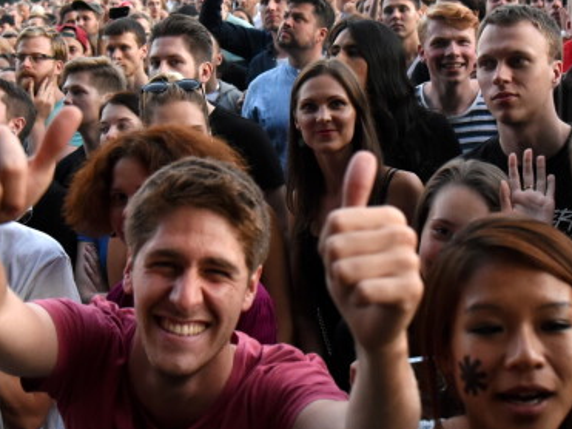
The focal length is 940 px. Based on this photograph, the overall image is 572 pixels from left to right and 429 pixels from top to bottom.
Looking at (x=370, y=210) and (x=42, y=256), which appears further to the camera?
(x=42, y=256)

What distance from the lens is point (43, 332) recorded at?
2.01m

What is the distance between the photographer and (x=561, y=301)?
1990mm

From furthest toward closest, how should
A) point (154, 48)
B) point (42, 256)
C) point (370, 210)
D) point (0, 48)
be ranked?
1. point (0, 48)
2. point (154, 48)
3. point (42, 256)
4. point (370, 210)

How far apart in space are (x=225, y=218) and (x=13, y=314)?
0.50 m

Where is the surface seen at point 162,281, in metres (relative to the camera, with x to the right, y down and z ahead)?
(-0.26, 0.14, 2.02)

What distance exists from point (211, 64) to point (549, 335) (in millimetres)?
3884

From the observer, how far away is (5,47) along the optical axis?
8.08m

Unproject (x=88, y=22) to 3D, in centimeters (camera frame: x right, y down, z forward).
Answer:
(-202, -196, 957)

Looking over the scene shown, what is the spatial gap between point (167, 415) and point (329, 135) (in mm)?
1850

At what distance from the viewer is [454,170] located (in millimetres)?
3002

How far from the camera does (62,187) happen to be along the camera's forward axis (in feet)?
13.9

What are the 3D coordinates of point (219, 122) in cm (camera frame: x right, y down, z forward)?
(-31, -43, 440)

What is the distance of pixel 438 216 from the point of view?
286 cm

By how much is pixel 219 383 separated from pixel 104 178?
1.12 m

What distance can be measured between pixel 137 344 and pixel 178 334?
0.67 ft

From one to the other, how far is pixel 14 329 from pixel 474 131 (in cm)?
317

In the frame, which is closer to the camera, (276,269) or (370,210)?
(370,210)

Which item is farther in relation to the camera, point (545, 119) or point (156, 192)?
point (545, 119)

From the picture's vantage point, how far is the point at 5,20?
14469 mm

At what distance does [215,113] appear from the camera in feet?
14.6

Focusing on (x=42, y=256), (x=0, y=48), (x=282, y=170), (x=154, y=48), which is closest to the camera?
(x=42, y=256)

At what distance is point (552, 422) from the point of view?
194 centimetres
